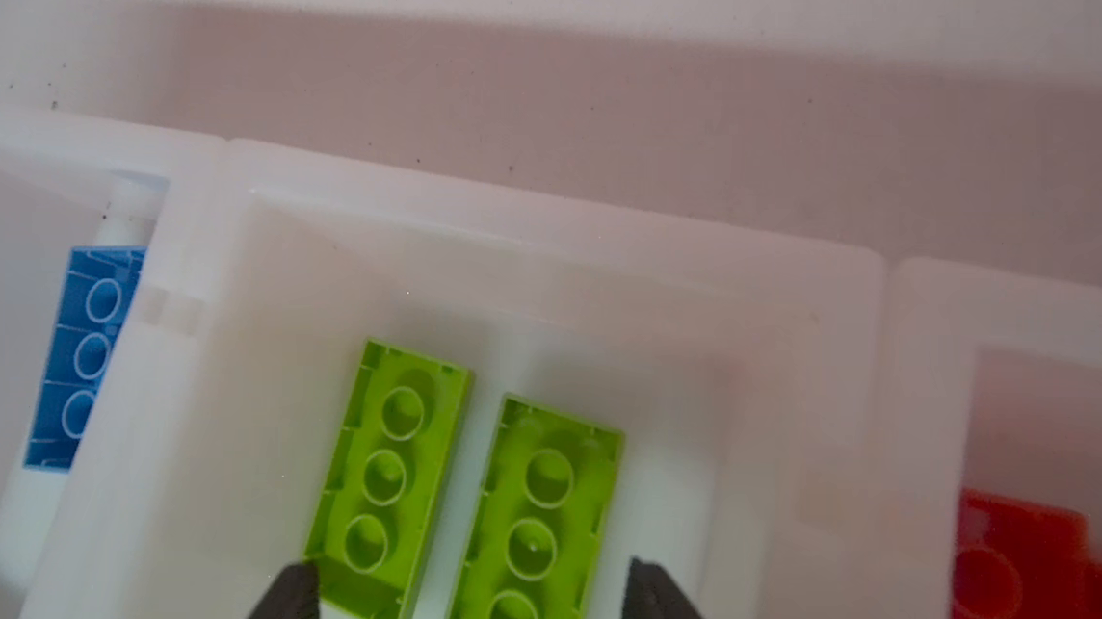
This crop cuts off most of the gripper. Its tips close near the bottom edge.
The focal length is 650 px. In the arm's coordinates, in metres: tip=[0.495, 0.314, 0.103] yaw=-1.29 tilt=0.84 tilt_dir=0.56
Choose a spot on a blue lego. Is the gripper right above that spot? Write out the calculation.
Blue lego: at (103, 269)
Going straight down, the gripper lands at: (542, 546)
Gap right in the picture ~ -0.137 m
Gap up in the picture ~ 0.075 m
Picture right, in the arm's axes = (cos(yaw), sin(yaw)) = (cos(-1.29), sin(-1.29)) = (0.277, -0.961)
Picture up, in the arm's axes = (-sin(yaw), cos(yaw)) = (0.961, 0.277)
Move = gap right * picture right + gap up * picture up = -0.137 * (0.277, -0.961) + 0.075 * (0.961, 0.277) = (0.034, 0.152) m
Target = tip + move = (0.495, 0.314) + (0.034, 0.152) = (0.529, 0.466) m
Distance to move = sqrt(0.034**2 + 0.152**2) = 0.156 m
Lined up (within 0.02 m)? 0.156 >= 0.02, so no
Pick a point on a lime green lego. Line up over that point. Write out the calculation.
Lime green lego: at (545, 493)
Going straight down, the gripper lands at: (542, 546)
Gap right in the picture ~ 0.001 m
Gap up in the picture ~ 0.011 m
Picture right, in the arm's axes = (cos(yaw), sin(yaw)) = (cos(-1.29), sin(-1.29)) = (0.277, -0.961)
Picture up, in the arm's axes = (-sin(yaw), cos(yaw)) = (0.961, 0.277)
Move = gap right * picture right + gap up * picture up = 0.001 * (0.277, -0.961) + 0.011 * (0.961, 0.277) = (0.011, 0.002) m
Target = tip + move = (0.495, 0.314) + (0.011, 0.002) = (0.506, 0.316) m
Distance to move = sqrt(0.011**2 + 0.002**2) = 0.011 m
Lined up to begin with (within 0.02 m)? 0.011 < 0.02, so yes
